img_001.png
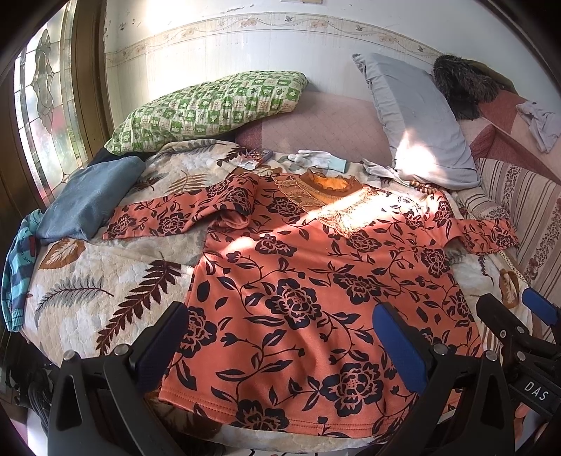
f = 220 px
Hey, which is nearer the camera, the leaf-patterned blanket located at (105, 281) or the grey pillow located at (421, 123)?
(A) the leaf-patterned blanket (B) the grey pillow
A

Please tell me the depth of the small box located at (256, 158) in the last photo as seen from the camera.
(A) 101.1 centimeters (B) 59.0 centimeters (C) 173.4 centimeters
B

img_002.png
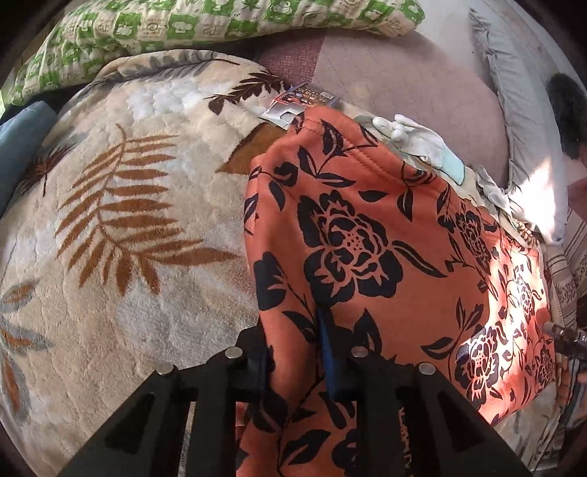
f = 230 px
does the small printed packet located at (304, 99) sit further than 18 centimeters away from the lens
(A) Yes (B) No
A

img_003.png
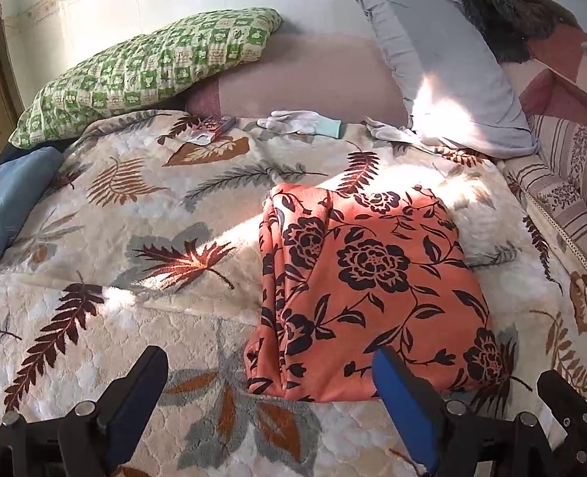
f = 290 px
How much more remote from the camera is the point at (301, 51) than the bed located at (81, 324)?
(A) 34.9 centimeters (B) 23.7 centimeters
A

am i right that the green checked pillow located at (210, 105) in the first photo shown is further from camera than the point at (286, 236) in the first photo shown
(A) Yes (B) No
A

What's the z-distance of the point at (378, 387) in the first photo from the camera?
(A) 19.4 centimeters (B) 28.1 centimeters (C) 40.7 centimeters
A

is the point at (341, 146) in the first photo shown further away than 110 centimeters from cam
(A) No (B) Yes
A

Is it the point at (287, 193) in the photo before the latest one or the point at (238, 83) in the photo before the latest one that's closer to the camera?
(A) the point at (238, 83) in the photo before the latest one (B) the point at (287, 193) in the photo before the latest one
B

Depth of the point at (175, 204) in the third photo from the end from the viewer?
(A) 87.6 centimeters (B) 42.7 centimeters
B

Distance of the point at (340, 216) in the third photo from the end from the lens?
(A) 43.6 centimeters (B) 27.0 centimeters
A

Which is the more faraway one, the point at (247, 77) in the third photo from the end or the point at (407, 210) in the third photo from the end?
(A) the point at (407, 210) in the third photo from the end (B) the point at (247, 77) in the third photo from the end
B

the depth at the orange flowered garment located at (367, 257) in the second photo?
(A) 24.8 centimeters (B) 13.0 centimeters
B

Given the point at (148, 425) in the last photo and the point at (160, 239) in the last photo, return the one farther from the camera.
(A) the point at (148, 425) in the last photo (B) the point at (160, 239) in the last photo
B

